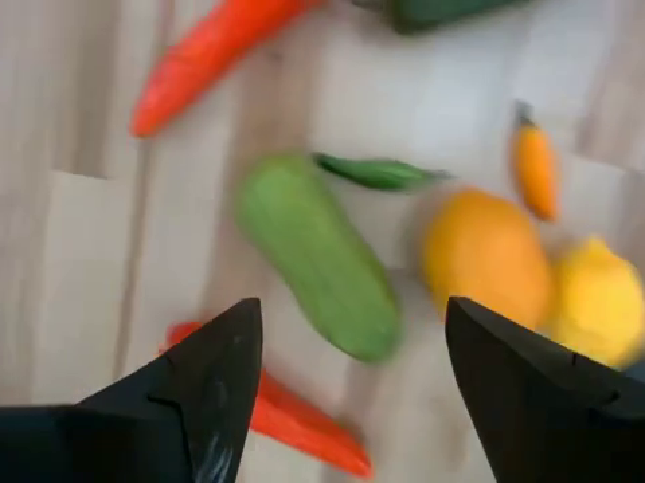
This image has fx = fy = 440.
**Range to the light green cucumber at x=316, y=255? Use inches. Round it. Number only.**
8

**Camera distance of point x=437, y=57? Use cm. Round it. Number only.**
22

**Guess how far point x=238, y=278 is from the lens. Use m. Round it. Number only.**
0.24

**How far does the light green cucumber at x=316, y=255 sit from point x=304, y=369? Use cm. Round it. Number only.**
9

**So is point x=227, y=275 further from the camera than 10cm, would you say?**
Yes.

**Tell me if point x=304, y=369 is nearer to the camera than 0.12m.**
No.

